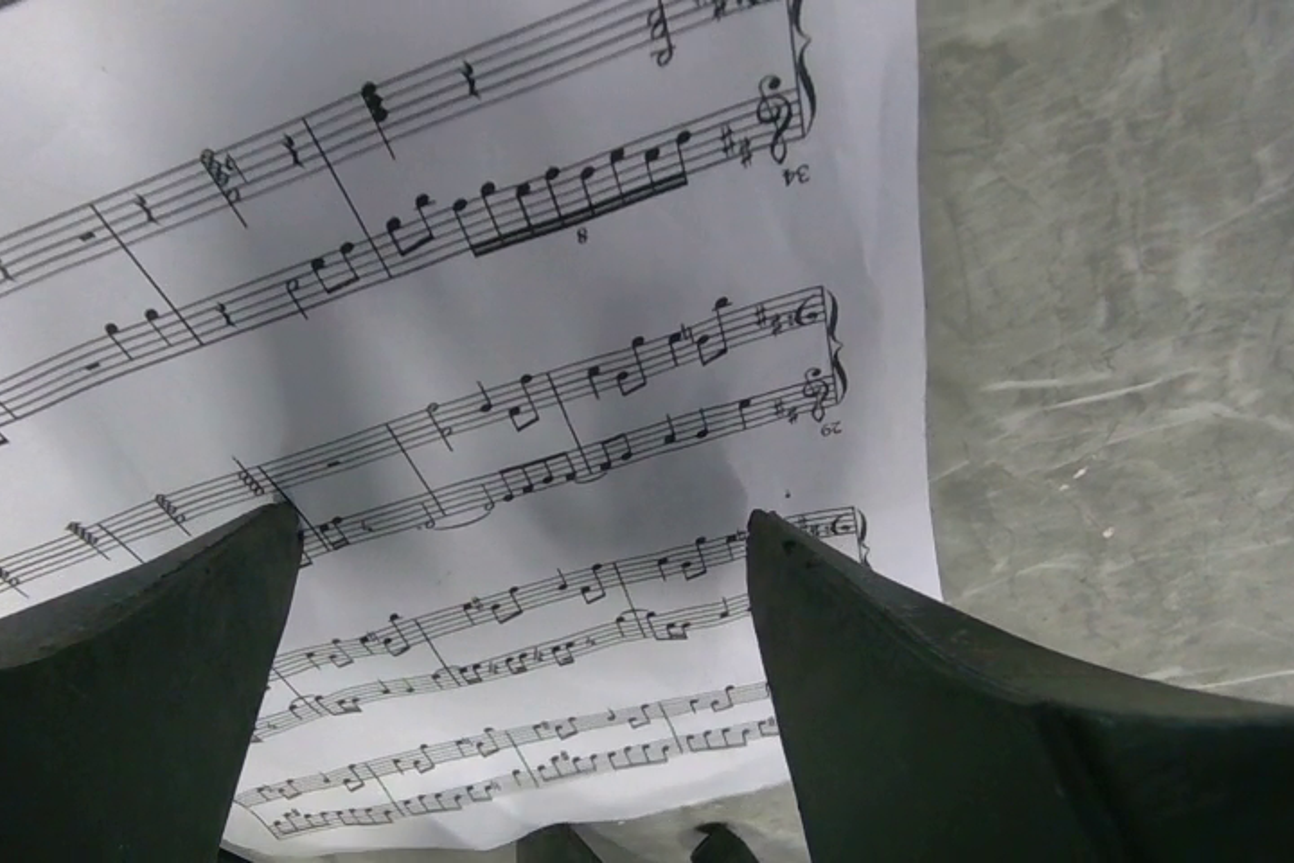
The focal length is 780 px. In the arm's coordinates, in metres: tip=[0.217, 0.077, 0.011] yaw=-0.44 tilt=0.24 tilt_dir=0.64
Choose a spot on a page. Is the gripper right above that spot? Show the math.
Page: at (385, 270)
Where the gripper would land: (517, 504)
Offset right in the image ~ -0.018 m
Offset up in the image ~ 0.052 m
Image right, in the arm's axes = (cos(yaw), sin(yaw)) = (cos(-0.44), sin(-0.44)) = (0.905, -0.426)
Image up, in the arm's axes = (-sin(yaw), cos(yaw)) = (0.426, 0.905)
Move = offset right * image right + offset up * image up = -0.018 * (0.905, -0.426) + 0.052 * (0.426, 0.905) = (0.006, 0.055) m
New position = tip + move = (0.217, 0.077) + (0.006, 0.055) = (0.223, 0.132) m
Length of the move = sqrt(0.006**2 + 0.055**2) = 0.055 m
Lined up (within 0.02 m)? 0.055 >= 0.02, so no
